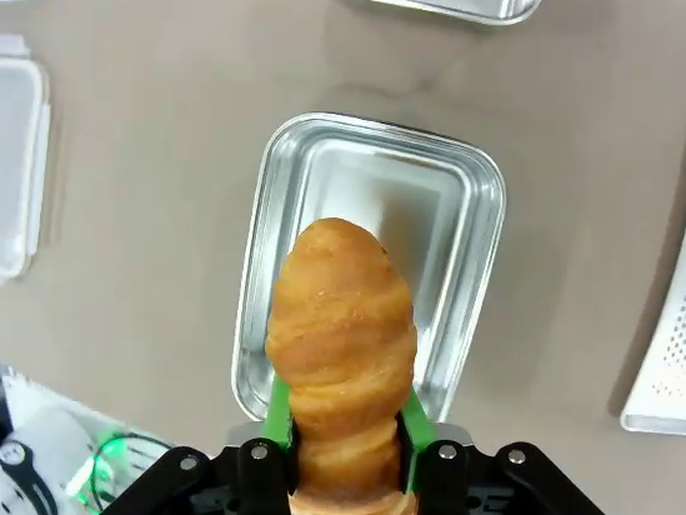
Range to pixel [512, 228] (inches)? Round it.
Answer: Maybe 11 inches.
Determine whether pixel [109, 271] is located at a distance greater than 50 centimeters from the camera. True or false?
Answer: False
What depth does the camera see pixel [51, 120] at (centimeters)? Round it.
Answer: Roughly 30 centimeters.
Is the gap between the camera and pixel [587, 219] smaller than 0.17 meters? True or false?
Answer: False
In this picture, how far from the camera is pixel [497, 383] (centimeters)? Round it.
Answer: 30 centimeters, roughly.
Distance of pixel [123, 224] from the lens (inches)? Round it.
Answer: It's 12 inches away.
